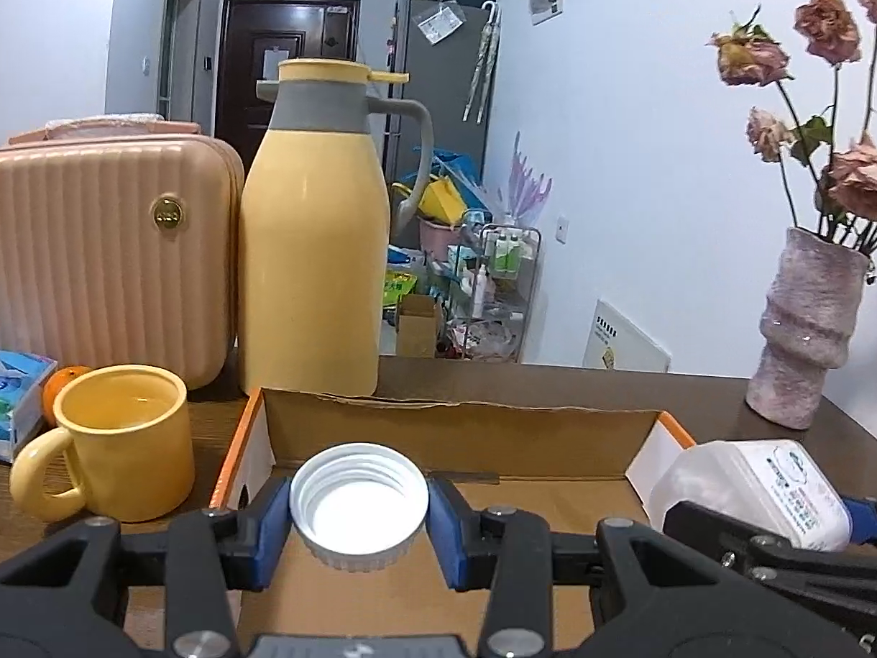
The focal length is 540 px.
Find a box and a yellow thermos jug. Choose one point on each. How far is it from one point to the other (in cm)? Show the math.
Box: at (572, 466), depth ≈ 41.5 cm
Yellow thermos jug: at (313, 209), depth ≈ 43.1 cm
Gap across the image ≈ 30.1 cm
Depth gap = 43.1 − 41.5 = 1.6 cm
Total distance = √(gap across the image² + depth gap²) = √(30.1² + 1.6²) = 30.1 cm
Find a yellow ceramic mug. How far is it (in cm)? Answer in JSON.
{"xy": [121, 436], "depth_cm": 30.8}
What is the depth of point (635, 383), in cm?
61.2
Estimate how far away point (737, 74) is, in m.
0.32
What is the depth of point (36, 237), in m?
0.41
